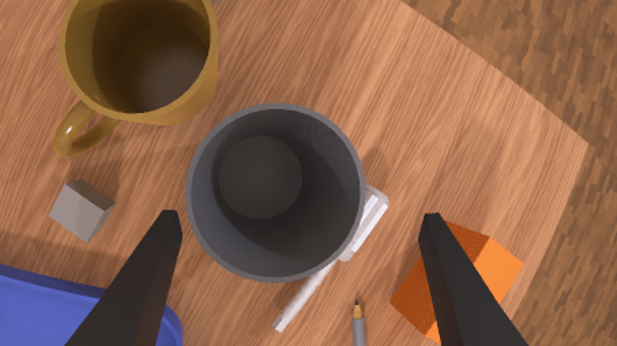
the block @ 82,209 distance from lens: 238 mm
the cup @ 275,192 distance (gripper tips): 159 mm
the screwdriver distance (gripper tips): 160 mm
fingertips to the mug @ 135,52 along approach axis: 161 mm
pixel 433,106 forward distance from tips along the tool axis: 181 mm
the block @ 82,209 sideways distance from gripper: left 131 mm
